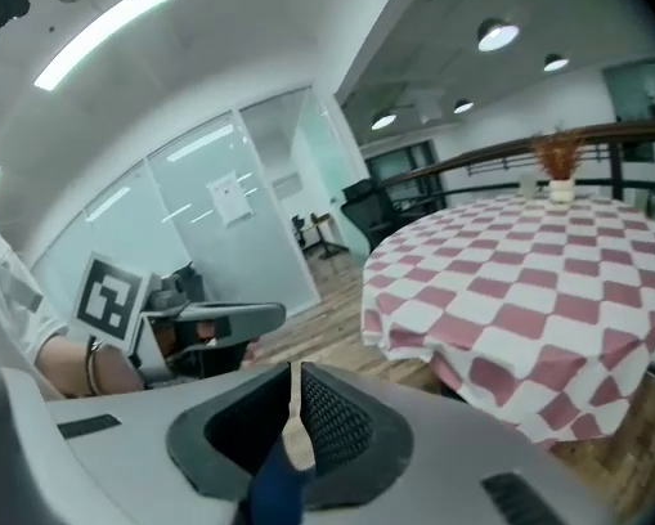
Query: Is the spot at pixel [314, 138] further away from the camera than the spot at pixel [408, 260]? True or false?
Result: True
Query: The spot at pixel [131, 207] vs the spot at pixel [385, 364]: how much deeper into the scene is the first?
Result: Close to 0.31 meters.
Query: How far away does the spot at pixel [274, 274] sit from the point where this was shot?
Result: I'd say 2.07 meters.
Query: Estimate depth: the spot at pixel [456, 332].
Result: About 0.29 meters from the camera.
